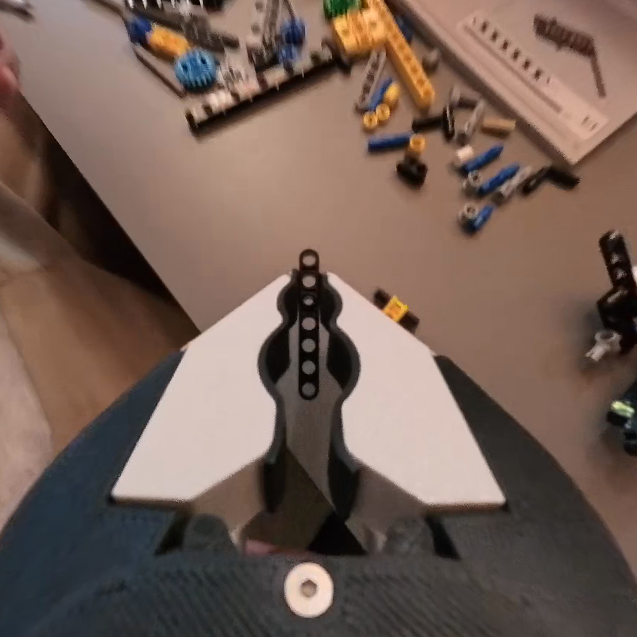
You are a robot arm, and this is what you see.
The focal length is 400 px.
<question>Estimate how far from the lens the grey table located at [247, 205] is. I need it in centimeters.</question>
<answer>20.0 cm.</answer>
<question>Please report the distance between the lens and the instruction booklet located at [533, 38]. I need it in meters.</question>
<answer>0.224 m.</answer>
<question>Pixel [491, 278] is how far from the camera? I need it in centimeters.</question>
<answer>19.5 cm.</answer>
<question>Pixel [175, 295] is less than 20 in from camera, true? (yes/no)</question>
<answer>Yes.</answer>
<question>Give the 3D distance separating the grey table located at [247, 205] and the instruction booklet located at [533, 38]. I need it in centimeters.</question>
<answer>18.6 cm.</answer>
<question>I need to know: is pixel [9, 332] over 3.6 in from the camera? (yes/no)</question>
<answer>Yes.</answer>
